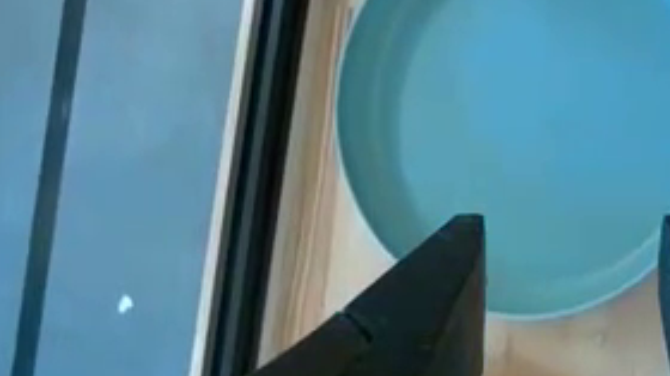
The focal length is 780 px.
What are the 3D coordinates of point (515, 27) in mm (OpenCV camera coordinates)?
(83, -74, 349)

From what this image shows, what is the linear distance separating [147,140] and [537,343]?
149.8 centimetres

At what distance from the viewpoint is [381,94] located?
0.39m

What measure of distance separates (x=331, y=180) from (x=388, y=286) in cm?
33.3

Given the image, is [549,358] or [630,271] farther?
[549,358]

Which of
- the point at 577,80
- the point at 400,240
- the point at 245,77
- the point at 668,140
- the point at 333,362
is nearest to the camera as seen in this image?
the point at 333,362

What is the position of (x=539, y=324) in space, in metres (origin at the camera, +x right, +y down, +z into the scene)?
(0.093, 0.063, 0.349)

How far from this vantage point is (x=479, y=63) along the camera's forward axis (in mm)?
361

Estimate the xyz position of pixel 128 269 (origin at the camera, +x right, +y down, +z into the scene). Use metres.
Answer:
(-0.423, 0.167, 1.803)

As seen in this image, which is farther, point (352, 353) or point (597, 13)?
point (597, 13)

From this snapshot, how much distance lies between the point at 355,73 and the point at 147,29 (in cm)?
145.4

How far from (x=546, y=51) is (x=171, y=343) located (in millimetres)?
1507

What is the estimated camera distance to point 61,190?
75.49 inches

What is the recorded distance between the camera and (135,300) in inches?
70.56

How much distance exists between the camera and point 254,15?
0.42 metres

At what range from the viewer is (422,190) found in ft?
1.25

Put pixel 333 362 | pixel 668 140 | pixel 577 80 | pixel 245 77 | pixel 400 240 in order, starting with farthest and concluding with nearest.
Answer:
pixel 245 77, pixel 400 240, pixel 577 80, pixel 668 140, pixel 333 362

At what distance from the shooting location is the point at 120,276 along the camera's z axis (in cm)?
181.3

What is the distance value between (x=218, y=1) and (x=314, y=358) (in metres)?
1.63

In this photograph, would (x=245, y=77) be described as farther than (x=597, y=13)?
Yes

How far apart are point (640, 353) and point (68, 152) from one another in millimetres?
1739

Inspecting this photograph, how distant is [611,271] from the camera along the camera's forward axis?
1.060 feet

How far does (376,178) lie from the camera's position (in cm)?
38.8
